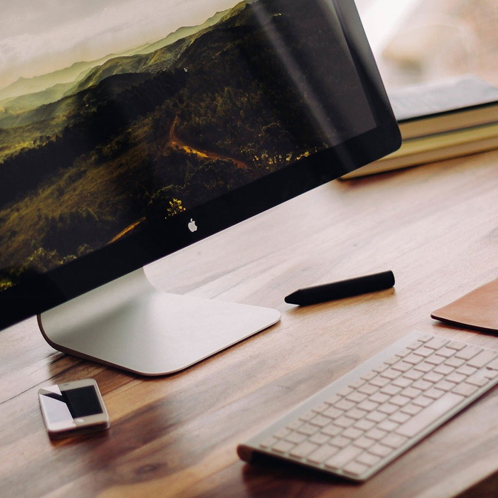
Which has the lower depth value, the spacebar key @ (429, 415) or the black stylus? Answer in a sentence.
Between the spacebar key @ (429, 415) and the black stylus, the one more in the foreground is the spacebar key.
What's the distance to the aluminum monitor stand from the camera position, in cm? Answer in a sentence.
The range from the camera to the aluminum monitor stand is 118.7 centimeters.
Is point (291, 340) at less than 200 centimeters from the camera? True or false?
true
i need the depth for point (124, 223)
[cm] Tell me briefly.
The image puts point (124, 223) at a depth of 111.6 centimeters.
what depth is point (151, 358) at
[cm] Answer in a sentence.
By my estimate, point (151, 358) is 113.9 centimeters from the camera.
Estimate the distance from the camera to point (51, 5). [cm] Tell me briefly.
The scene depth at point (51, 5) is 107.9 centimeters.
